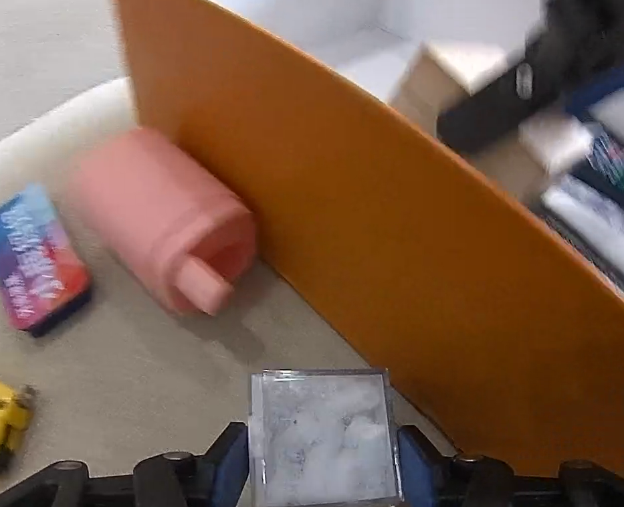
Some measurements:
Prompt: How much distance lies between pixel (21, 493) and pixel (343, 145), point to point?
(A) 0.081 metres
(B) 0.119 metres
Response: (B) 0.119 metres

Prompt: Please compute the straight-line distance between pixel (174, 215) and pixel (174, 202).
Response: 0.006 metres

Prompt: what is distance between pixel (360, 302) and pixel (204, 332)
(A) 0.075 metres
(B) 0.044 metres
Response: (A) 0.075 metres

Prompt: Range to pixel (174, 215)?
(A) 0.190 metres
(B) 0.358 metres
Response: (A) 0.190 metres

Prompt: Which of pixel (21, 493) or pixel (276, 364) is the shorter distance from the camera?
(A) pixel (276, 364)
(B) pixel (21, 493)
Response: (B) pixel (21, 493)

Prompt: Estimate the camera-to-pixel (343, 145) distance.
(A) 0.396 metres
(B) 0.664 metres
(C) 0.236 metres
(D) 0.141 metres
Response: (D) 0.141 metres

